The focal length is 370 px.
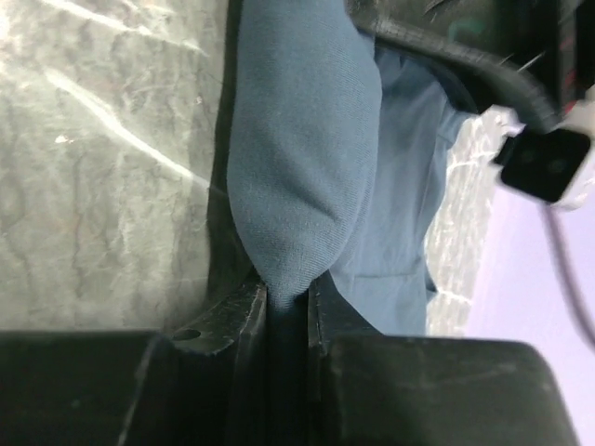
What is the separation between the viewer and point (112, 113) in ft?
0.33

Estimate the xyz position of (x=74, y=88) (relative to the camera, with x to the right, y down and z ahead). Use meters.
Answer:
(-0.059, -0.034, 0.093)

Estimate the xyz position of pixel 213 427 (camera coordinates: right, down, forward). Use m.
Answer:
(-0.016, 0.037, 0.065)

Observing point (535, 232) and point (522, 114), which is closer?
point (522, 114)

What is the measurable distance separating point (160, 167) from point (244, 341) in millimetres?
66

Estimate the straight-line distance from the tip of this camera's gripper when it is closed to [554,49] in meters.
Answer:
0.14

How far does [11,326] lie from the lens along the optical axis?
0.09 m

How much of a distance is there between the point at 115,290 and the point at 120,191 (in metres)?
0.03

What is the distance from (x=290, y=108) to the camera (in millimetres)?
118

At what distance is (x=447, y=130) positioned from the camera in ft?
0.88

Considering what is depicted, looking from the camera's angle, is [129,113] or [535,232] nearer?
[129,113]

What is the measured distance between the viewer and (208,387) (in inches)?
2.16

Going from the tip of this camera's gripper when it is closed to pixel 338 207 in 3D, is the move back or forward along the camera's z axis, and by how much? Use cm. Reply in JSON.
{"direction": "back", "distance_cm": 2.9}

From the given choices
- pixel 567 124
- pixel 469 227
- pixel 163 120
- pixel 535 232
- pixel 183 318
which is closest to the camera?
pixel 163 120

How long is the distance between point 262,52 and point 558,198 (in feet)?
0.58

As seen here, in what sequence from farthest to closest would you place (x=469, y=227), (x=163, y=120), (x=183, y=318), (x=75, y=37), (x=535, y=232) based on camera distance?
(x=535, y=232), (x=469, y=227), (x=183, y=318), (x=163, y=120), (x=75, y=37)

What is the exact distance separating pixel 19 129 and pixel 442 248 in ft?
1.23

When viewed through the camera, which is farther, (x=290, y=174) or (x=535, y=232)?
(x=535, y=232)

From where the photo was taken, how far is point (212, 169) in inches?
5.22

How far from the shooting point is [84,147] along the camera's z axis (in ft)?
0.32

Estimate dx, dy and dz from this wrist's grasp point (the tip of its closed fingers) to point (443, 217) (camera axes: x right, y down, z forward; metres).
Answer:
(0.147, -0.022, 0.224)

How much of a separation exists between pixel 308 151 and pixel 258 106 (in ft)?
0.07

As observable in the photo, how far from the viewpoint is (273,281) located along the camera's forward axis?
0.11m

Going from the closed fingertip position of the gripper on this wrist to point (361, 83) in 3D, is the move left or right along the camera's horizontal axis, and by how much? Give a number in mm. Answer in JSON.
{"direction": "right", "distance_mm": 25}

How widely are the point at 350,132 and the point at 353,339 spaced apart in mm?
98

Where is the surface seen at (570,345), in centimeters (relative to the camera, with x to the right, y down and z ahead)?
(39.2, 18.3, 53.3)

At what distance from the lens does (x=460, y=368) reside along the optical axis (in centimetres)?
3.1
